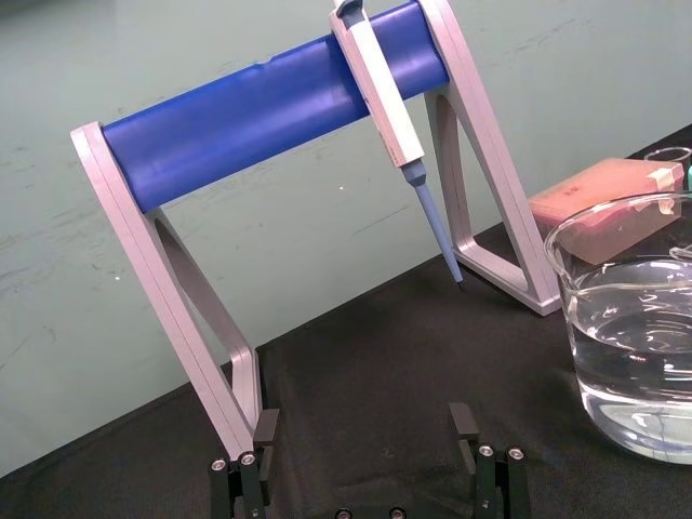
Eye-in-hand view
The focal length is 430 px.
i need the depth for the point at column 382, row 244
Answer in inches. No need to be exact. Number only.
35
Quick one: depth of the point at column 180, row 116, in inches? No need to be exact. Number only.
13
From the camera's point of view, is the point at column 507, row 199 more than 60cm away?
nope
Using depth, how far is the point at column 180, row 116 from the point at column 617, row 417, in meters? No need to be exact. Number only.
0.36
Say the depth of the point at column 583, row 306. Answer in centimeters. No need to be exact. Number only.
24
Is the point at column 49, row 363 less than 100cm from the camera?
yep
